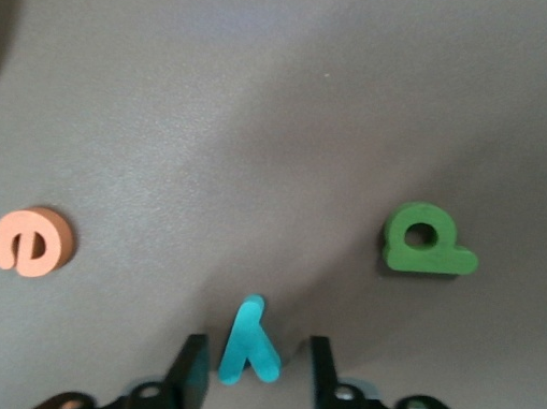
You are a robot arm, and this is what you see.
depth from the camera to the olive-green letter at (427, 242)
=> 15.1 centimeters
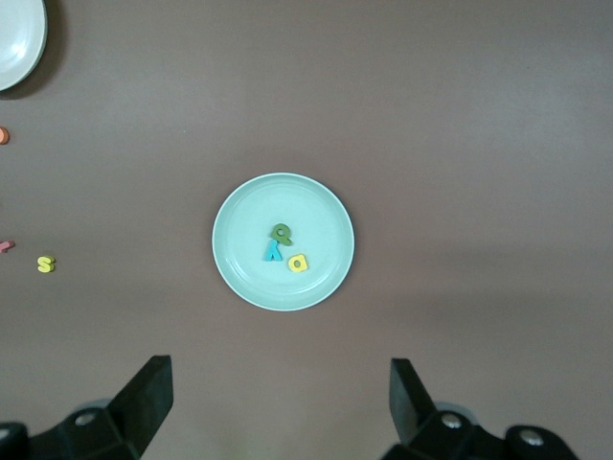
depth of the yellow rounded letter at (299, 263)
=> 54.3 centimeters
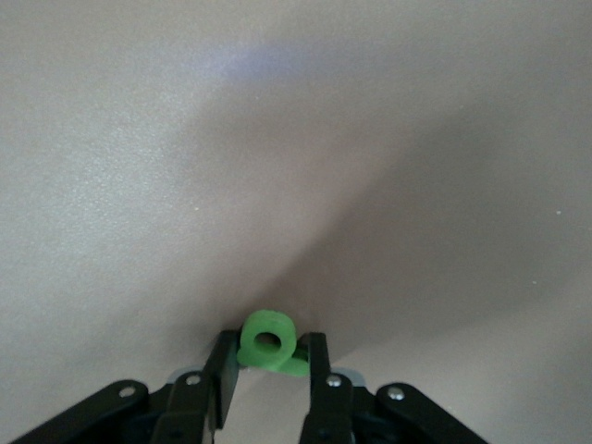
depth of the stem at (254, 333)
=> 14.9 centimeters
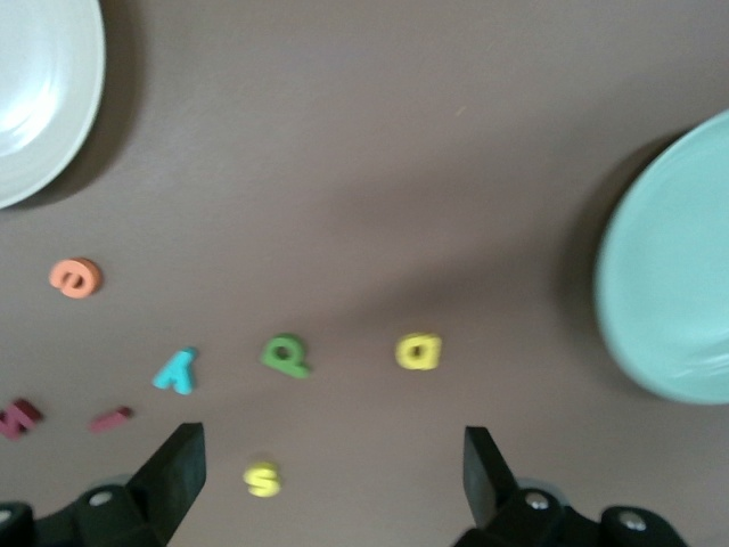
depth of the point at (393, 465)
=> 33.8 centimeters
